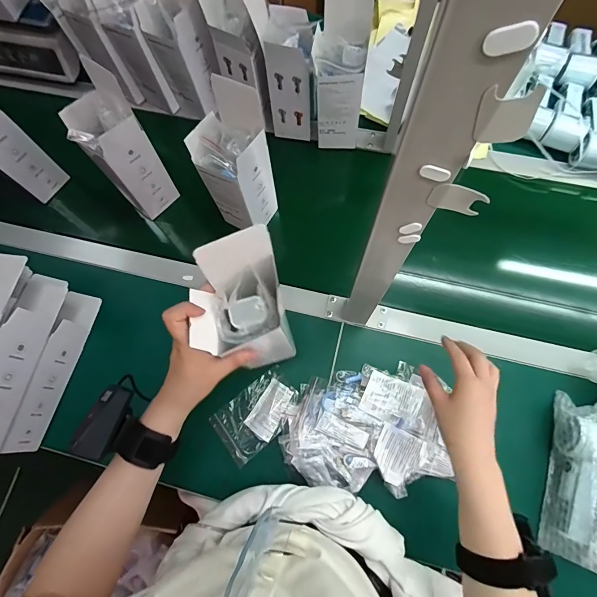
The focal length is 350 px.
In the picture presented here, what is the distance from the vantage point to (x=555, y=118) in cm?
60.1

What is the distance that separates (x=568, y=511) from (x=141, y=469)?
51.6 centimetres

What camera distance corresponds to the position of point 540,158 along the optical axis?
0.62 m

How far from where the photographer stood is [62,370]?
54.1 centimetres

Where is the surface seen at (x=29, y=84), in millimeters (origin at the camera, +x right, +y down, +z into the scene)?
(-554, -441, 718)

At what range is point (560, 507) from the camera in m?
0.45

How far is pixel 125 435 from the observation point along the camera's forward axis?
1.149ft

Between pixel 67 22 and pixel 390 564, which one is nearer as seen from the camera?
pixel 390 564

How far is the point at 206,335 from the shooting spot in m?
0.35

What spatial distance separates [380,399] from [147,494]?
31.3 cm

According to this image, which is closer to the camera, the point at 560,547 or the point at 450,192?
the point at 450,192

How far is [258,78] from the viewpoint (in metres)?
0.57

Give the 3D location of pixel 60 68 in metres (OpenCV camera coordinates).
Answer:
(-0.473, -0.456, 0.692)

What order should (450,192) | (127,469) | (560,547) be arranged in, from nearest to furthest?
(450,192)
(127,469)
(560,547)

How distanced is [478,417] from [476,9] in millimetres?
335

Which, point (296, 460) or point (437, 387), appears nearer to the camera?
point (437, 387)

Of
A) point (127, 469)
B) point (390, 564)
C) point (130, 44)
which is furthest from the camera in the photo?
point (130, 44)

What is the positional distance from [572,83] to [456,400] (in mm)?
685

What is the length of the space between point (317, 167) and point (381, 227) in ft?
1.66

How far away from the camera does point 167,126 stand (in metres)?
0.75

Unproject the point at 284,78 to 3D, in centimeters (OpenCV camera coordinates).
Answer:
(-2.2, -34.9, 55.3)

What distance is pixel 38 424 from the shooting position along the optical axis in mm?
516

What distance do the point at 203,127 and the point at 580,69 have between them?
70.0cm
